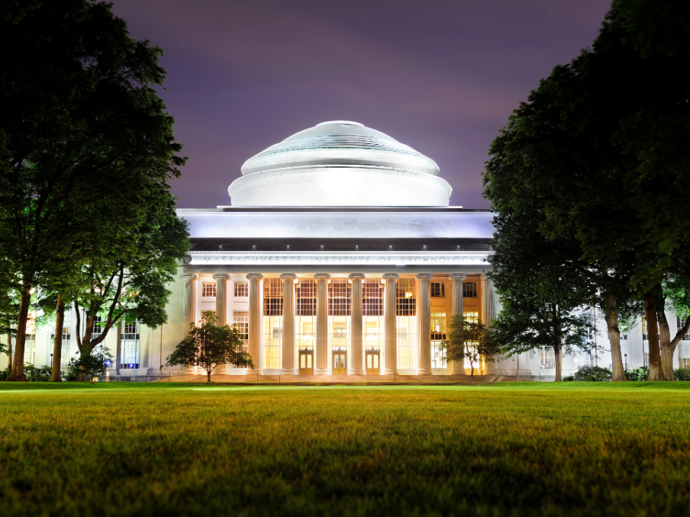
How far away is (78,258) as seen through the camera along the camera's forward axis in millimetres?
35879

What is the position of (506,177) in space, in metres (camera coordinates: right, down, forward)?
(9.56, -4.82, 39.03)

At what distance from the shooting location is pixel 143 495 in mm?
4501

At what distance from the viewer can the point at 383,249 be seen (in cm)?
7448

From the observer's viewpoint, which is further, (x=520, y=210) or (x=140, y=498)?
(x=520, y=210)

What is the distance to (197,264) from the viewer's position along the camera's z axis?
74234 millimetres

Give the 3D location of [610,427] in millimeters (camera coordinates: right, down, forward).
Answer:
(3642, 2321, 9073)

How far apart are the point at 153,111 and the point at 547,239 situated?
75.4 feet

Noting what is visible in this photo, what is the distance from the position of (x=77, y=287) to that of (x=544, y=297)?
95.8 ft

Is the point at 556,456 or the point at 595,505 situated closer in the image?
the point at 595,505

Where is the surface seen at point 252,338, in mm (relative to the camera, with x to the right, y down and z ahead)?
(-10142, 8723, 72284)

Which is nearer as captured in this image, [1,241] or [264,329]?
[1,241]

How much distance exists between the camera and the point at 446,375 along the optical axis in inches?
2793

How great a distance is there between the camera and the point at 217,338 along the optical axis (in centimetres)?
5605

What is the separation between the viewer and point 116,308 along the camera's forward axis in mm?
55800

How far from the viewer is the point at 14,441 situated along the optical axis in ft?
24.1

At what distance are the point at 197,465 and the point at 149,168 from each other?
31.4m

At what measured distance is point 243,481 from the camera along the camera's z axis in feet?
16.3

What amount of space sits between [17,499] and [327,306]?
7037 centimetres

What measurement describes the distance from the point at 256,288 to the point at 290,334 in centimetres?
647

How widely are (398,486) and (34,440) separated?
184 inches

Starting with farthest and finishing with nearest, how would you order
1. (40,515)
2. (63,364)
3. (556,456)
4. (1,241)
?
(63,364) > (1,241) > (556,456) > (40,515)

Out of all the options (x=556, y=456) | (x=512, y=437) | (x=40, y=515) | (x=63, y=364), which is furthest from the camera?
(x=63, y=364)
